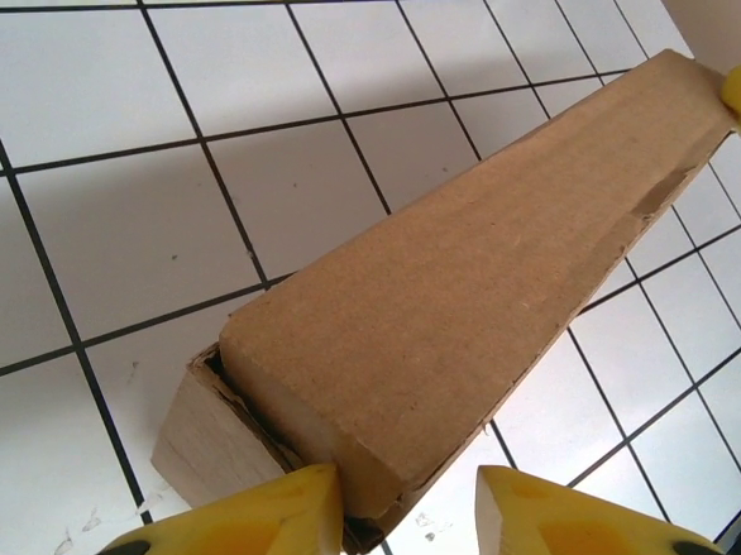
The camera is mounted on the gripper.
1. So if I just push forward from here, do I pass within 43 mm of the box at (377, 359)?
Yep.
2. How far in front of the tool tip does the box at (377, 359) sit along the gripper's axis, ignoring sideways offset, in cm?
1.7 cm.
